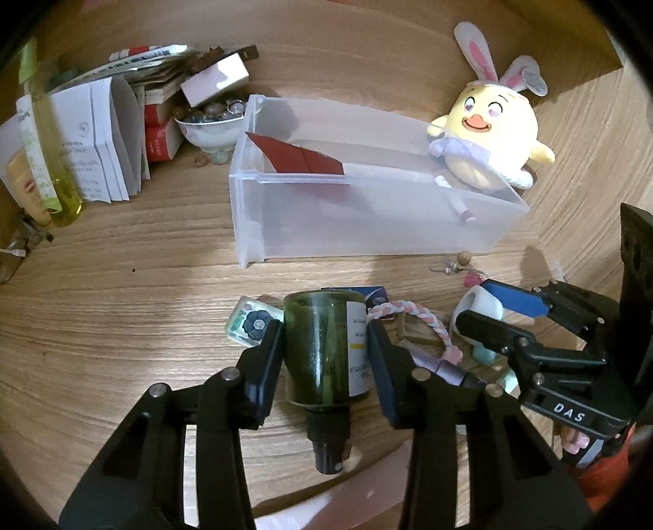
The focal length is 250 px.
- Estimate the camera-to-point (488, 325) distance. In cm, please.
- Approximately 12.8 centimetres.
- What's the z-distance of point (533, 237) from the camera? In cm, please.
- Approximately 29.8 centimetres.
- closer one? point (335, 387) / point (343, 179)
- Point (335, 387).
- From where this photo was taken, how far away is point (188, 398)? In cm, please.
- Approximately 6.8 centimetres.
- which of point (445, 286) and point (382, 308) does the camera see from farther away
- Point (445, 286).
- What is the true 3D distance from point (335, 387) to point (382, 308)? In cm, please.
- Approximately 7.6 centimetres.
